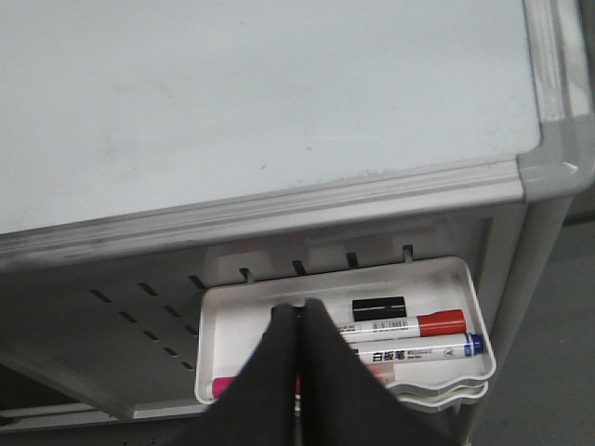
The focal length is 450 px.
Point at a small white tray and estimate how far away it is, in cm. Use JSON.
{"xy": [432, 285], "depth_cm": 33.5}
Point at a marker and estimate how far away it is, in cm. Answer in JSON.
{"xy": [453, 346], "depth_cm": 30.3}
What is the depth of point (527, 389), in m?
1.001
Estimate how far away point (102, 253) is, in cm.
21.0
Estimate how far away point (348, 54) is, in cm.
19.1
